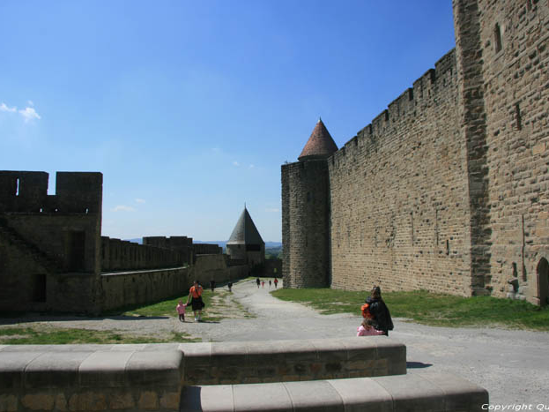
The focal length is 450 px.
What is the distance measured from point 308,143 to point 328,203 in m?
9.59

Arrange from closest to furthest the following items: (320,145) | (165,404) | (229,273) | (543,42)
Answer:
(165,404)
(543,42)
(320,145)
(229,273)

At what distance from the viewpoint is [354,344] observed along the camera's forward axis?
5239mm

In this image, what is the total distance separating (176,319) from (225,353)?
25.9ft

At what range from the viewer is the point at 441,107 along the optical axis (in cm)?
1557

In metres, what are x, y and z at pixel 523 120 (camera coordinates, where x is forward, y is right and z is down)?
(10.84, 6.05, -2.08)

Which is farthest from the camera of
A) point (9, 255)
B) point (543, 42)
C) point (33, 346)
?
point (9, 255)

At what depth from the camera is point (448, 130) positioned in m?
15.1

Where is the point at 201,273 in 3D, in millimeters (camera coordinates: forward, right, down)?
(37669, -6148, 5712)

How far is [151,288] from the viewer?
2037cm

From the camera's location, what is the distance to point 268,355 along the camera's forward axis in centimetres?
504

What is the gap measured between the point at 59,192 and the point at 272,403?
1345cm

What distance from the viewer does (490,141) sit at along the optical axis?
12.4 meters

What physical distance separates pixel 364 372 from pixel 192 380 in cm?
196

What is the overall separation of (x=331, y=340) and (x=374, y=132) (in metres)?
18.4

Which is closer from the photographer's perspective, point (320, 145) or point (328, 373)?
point (328, 373)

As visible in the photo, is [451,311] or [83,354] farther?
[451,311]

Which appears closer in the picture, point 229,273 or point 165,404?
point 165,404

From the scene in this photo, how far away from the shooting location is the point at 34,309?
13.4 m

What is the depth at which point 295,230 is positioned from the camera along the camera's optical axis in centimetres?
3211

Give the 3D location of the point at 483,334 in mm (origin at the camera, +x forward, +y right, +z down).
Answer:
(8083, 3788, 2334)

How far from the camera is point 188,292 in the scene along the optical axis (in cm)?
2823

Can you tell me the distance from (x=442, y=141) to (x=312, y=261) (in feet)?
57.0
